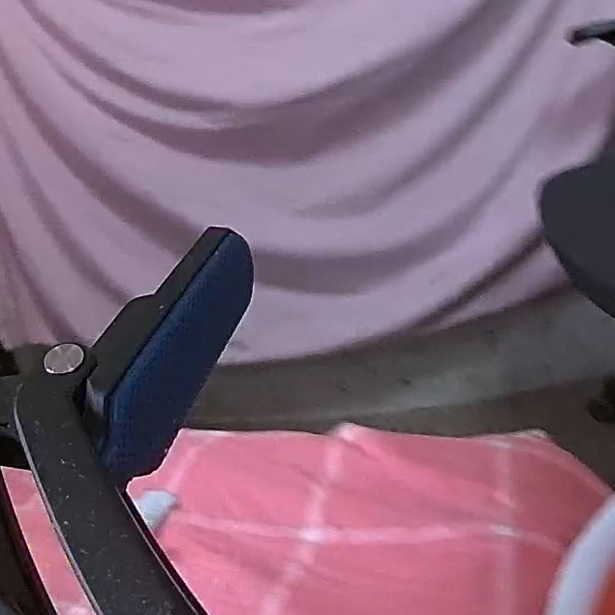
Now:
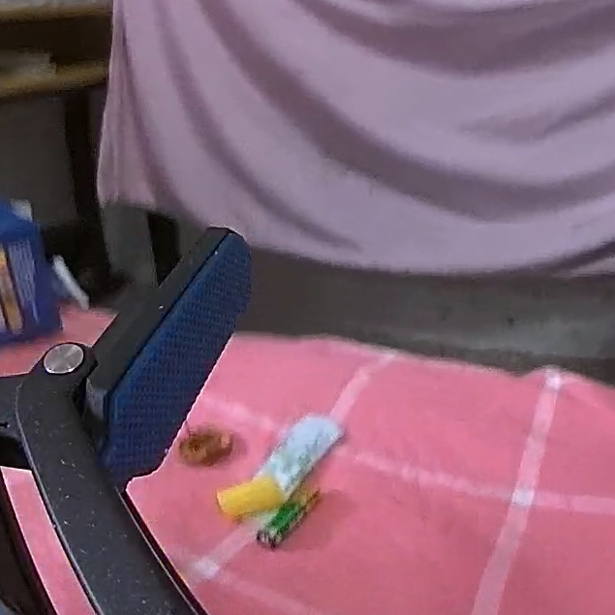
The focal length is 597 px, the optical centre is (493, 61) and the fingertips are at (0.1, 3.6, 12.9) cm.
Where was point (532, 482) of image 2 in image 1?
[317, 522]
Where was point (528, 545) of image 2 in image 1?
[310, 574]
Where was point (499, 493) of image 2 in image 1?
[290, 533]
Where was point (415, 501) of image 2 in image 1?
[226, 547]
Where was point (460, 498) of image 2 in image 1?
[260, 541]
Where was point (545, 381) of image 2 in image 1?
[339, 435]
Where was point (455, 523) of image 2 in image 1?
[255, 561]
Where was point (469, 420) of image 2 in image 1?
[270, 477]
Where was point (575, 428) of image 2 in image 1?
[358, 472]
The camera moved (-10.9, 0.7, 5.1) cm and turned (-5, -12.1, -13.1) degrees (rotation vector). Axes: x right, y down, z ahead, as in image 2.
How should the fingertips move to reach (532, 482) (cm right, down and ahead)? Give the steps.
Match in image 1: (317, 522)
Lens distortion: too large to triangulate
Depth by eye ≈ 22.6 cm
Right of the camera ≈ 1.8 cm
Down from the camera ≈ 19.5 cm
Offset = (right, down, depth) - fingertips = (1.8, 19.5, 22.6) - (0.1, 3.6, 12.9) = (1.7, 15.9, 9.7) cm
Between the fingers? no
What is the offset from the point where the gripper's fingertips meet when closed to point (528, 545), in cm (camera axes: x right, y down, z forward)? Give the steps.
Match in image 1: (310, 574)
Lens distortion: too large to triangulate
Depth by eye ≈ 18.3 cm
Right of the camera ≈ 1.4 cm
Down from the camera ≈ 19.7 cm
Offset = (right, down, depth) - fingertips = (1.4, 19.7, 18.3) - (0.1, 3.6, 12.9) = (1.3, 16.1, 5.4) cm
Between the fingers? no
